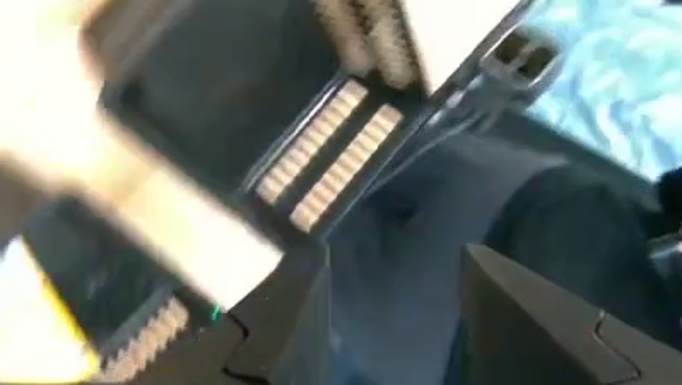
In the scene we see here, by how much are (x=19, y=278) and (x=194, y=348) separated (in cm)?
18.3

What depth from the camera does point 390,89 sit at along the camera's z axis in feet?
0.977

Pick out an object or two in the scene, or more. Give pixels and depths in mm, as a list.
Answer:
- yellow oblong packet (9, 337): 225 mm

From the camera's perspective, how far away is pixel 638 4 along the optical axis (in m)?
2.098

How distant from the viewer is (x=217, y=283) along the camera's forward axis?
13.21 inches

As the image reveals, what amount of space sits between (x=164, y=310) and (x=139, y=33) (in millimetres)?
152

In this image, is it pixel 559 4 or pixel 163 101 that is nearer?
pixel 163 101

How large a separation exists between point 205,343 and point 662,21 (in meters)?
2.393

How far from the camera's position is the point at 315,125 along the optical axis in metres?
0.304

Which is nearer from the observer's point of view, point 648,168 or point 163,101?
point 163,101

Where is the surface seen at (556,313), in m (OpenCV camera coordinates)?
(0.028, 0.016, 0.074)

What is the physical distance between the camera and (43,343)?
23.8cm

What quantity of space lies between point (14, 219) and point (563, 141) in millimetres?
2219

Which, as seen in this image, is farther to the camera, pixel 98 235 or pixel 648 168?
pixel 648 168

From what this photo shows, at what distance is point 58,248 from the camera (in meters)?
0.215

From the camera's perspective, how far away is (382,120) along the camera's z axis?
29.7cm

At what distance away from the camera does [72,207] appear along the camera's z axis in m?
0.199

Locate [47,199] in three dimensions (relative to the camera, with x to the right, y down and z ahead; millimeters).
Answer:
(-93, 2, 174)
